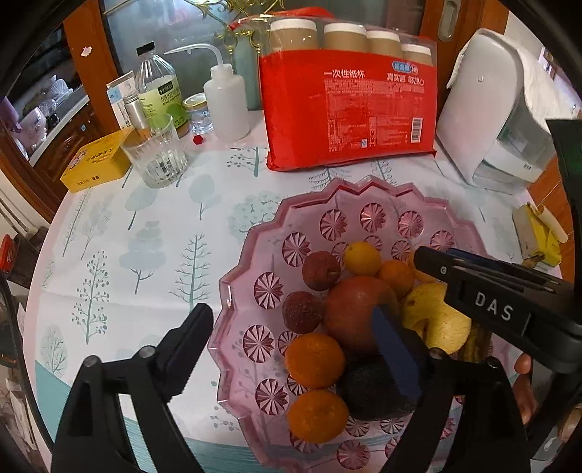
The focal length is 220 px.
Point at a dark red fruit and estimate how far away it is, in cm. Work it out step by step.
Pixel: (302, 313)
Endpoints: (282, 312), (323, 312)
Span in pixels = 323 − 282 = 41 px
Physical span ≈ 3.2 cm
Depth = focal length × physical span / span in pixels = 220 × 3.2 / 41 = 17.2 cm
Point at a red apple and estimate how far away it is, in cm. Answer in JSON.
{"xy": [358, 313], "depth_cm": 15.1}
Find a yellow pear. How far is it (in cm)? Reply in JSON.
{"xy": [433, 320], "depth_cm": 14.4}
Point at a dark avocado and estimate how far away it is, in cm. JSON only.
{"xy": [371, 389], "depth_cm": 12.4}
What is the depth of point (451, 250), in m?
0.154
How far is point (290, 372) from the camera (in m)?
0.145
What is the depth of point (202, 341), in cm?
9.4
